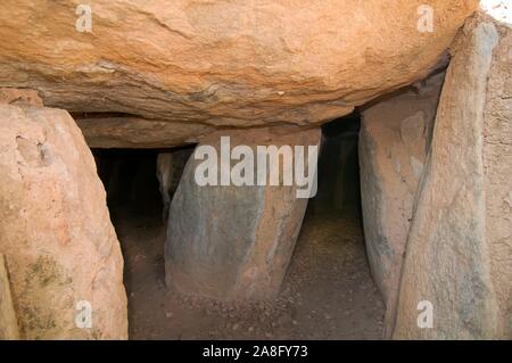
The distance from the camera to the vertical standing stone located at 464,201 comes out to 2.64 m.
